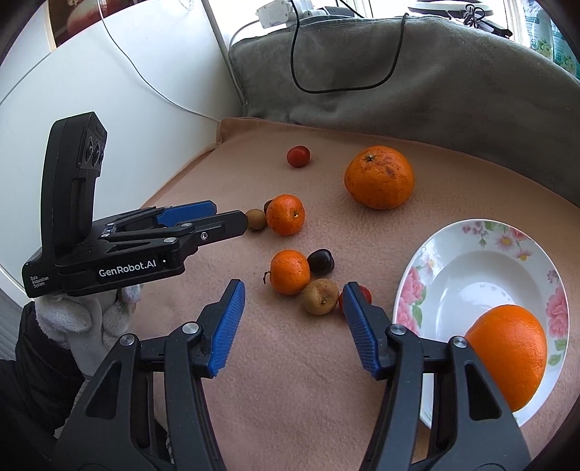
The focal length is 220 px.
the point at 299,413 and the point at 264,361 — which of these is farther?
the point at 264,361

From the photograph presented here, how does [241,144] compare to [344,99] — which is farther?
[241,144]

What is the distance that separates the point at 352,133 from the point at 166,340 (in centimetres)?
33.8

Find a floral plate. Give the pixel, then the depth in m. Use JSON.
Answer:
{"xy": [467, 275], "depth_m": 0.142}

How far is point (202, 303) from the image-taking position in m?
0.199

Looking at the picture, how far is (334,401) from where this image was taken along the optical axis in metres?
0.117

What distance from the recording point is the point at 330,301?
15.6cm

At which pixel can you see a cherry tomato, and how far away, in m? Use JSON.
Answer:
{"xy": [298, 156], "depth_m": 0.300}

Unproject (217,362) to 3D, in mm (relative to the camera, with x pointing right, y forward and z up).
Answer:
(-26, 65, -47)

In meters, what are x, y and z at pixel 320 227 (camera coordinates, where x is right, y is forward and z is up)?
(0.029, 0.229, 0.001)

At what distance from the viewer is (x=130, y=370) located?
0.046 m

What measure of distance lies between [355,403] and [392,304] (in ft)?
0.270

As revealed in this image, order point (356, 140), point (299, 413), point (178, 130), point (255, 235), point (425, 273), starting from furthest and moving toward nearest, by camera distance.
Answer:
point (178, 130) > point (356, 140) > point (255, 235) > point (425, 273) > point (299, 413)

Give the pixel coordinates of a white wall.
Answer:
(108, 90)

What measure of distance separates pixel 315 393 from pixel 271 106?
45.4 cm

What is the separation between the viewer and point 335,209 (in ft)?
0.788

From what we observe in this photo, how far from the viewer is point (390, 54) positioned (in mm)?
192

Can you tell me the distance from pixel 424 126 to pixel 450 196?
3.92 inches

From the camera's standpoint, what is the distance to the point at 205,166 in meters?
0.395

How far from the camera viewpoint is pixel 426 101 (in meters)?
0.201
